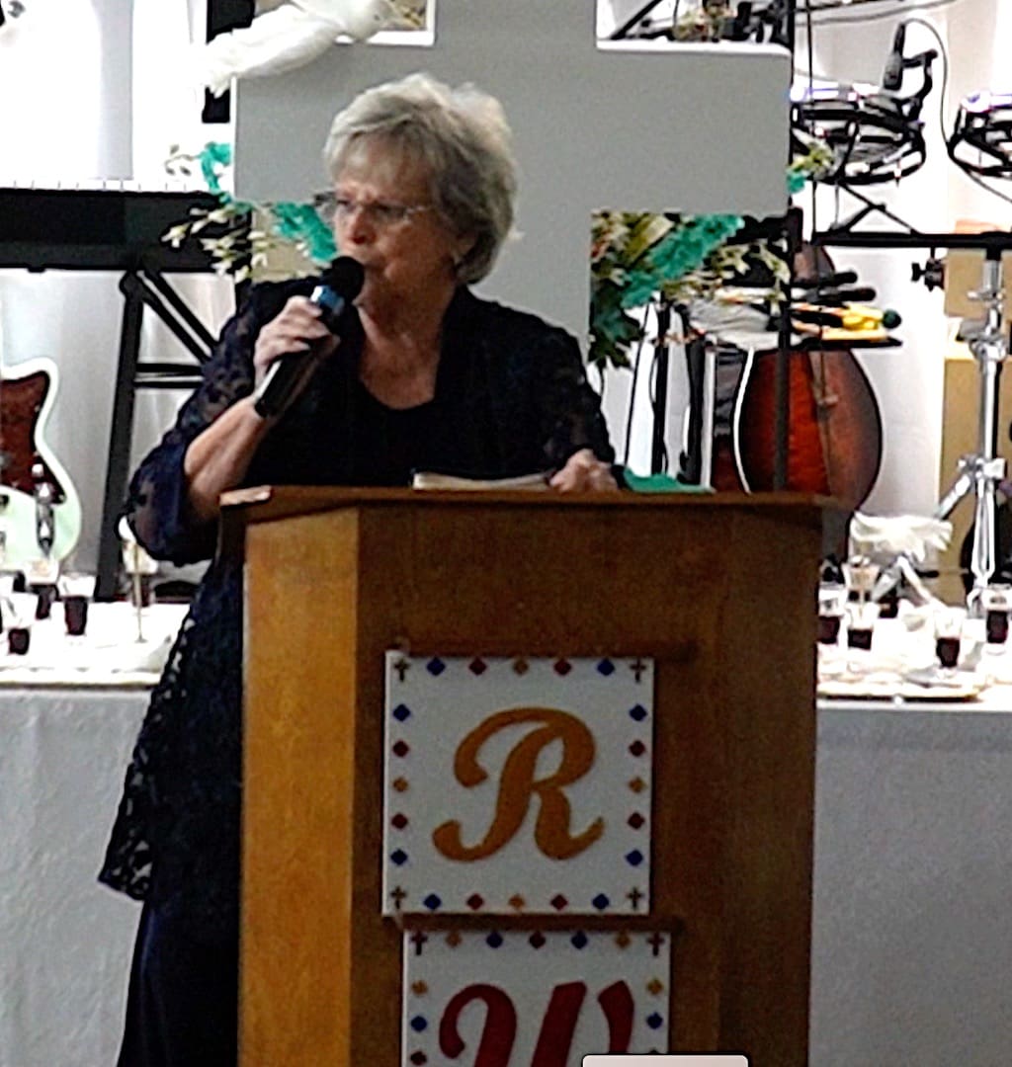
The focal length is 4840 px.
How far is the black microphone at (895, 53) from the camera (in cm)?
1094.5
